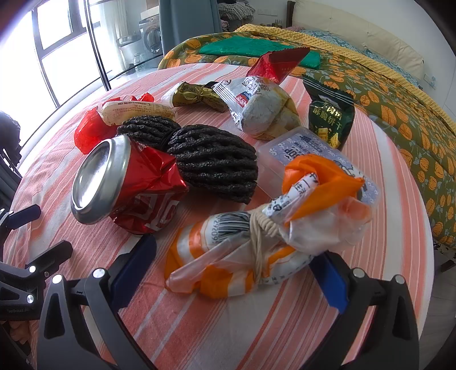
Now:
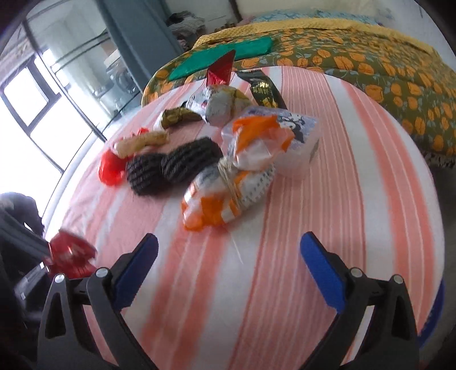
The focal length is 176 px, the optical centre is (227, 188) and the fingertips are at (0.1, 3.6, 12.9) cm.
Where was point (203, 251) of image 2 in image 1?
[184, 311]
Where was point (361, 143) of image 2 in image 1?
[395, 222]
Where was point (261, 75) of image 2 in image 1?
[345, 101]
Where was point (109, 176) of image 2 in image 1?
[85, 140]
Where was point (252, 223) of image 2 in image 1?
[260, 297]
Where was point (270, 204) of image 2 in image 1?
[289, 280]
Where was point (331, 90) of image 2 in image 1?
[377, 143]
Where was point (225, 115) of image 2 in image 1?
[264, 125]
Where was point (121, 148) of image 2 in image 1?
[110, 112]
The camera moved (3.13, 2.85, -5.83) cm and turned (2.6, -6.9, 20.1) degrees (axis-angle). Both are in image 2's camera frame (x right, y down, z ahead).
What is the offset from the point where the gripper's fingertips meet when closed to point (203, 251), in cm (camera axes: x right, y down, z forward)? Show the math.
Same point in image 1: (184, 311)
Lens distortion: too large to triangulate
Estimated depth: about 13.9 cm
Right of the camera: about -2.0 cm
Down from the camera: about 5.2 cm
From the fingertips = (right, down, depth) - fingertips = (-2.0, 5.2, 13.9) - (0.1, 3.6, 12.9) = (-2.1, 1.6, 1.0) cm
If I closed now, would that point be between the fingertips? maybe
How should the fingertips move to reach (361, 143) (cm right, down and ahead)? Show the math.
Same point in image 1: (395, 222)
Lens distortion: too large to triangulate
Estimated depth: about 14.4 cm
Right of the camera: about 14.4 cm
Down from the camera: about -4.9 cm
From the fingertips = (right, down, depth) - fingertips = (14.4, -4.9, 14.4) - (0.1, 3.6, 12.9) = (14.3, -8.5, 1.5) cm
If I closed now, would that point be between the fingertips? no
